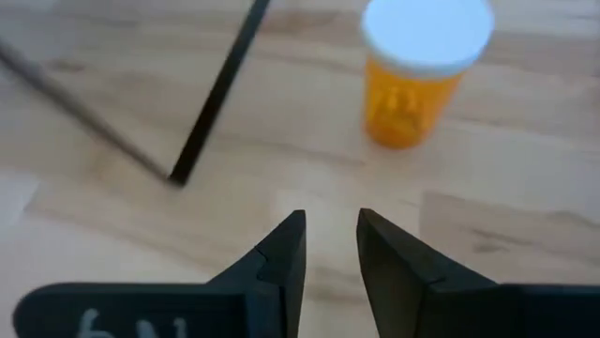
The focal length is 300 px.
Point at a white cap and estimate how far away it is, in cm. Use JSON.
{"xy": [426, 36], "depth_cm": 10.7}
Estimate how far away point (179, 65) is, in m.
0.215
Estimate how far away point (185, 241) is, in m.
0.161
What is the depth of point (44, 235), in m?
0.172
